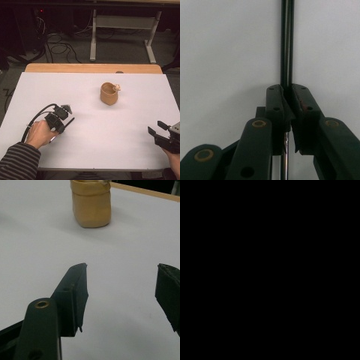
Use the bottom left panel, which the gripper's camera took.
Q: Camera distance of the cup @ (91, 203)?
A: 27 centimetres.
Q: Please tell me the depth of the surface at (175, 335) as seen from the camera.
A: 16 centimetres.
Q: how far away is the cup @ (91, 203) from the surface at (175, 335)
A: 23 centimetres.
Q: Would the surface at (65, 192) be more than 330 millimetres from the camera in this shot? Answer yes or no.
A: Yes.
